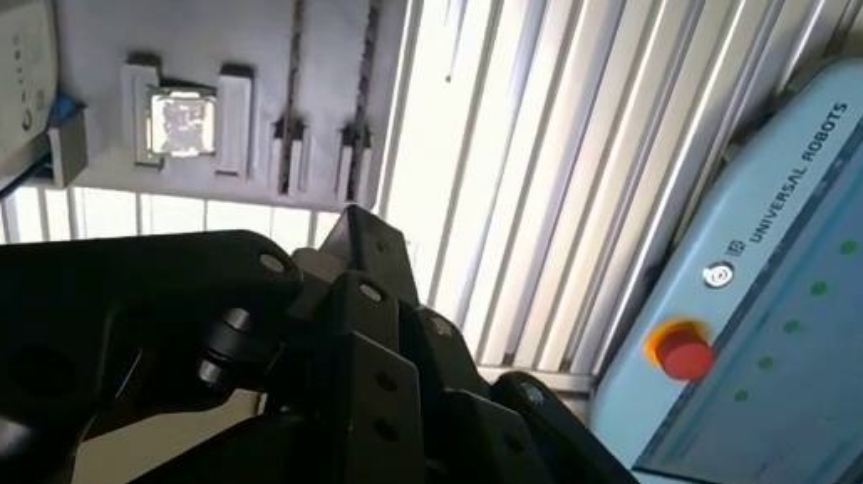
| estimated depth of the red button | 15 inches |
